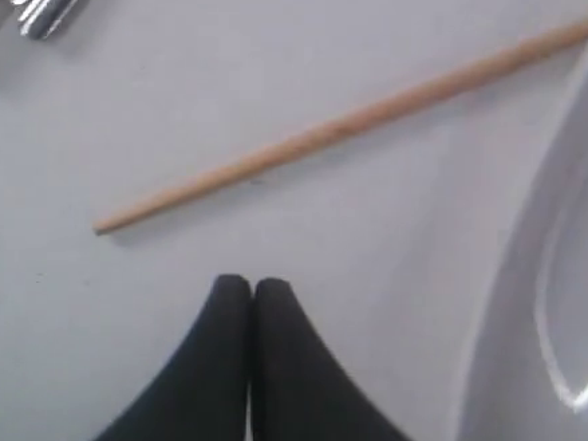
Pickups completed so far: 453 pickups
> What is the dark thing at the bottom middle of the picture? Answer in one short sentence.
It is the gripper's pair of fingers.
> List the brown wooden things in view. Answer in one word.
Chopstick
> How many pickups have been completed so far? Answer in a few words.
453 pickups
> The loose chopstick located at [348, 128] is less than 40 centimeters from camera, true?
Yep.
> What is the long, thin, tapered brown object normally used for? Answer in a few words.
Picking up food
